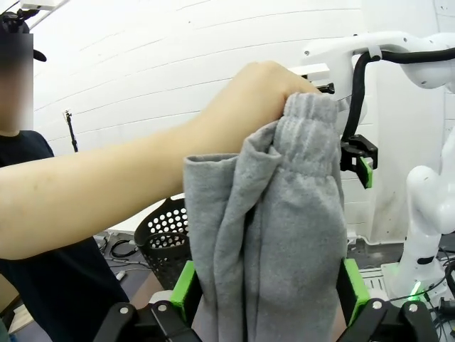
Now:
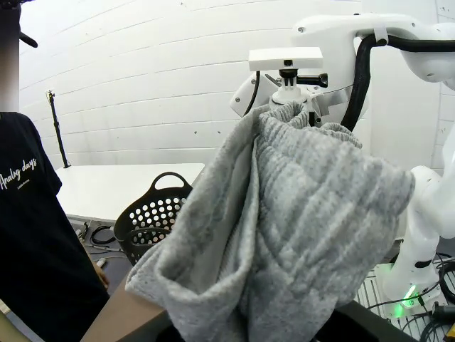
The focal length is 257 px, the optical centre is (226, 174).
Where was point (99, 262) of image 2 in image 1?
[119, 275]
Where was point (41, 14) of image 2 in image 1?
[54, 36]
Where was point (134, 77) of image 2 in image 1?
[148, 95]
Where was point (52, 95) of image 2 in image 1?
[69, 115]
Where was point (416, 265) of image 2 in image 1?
[419, 261]
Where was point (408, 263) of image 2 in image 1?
[412, 260]
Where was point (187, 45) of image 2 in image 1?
[197, 63]
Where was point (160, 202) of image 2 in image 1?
[176, 212]
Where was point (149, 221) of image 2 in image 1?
[166, 229]
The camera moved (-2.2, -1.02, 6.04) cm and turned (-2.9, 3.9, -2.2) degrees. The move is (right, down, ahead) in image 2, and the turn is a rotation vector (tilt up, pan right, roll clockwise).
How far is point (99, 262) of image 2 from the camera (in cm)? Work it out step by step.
In image 1: (119, 275)
Lens distortion: too large to triangulate
Depth by eye ≈ 193.8 cm
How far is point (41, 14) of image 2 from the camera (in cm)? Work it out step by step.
In image 1: (54, 36)
Lens distortion: too large to triangulate
Depth by eye ≈ 156.1 cm
